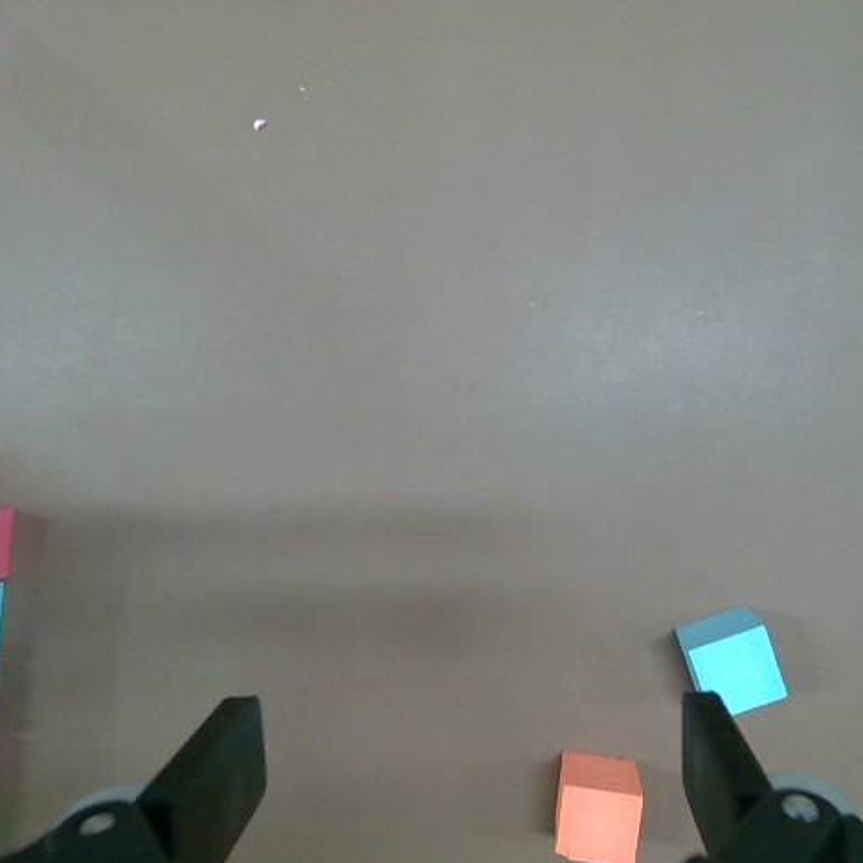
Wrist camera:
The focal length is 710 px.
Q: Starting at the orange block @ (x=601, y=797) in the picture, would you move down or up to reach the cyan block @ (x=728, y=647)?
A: Up.
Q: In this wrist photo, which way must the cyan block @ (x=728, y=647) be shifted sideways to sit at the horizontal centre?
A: Left.
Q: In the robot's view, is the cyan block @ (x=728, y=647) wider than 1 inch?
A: Yes.
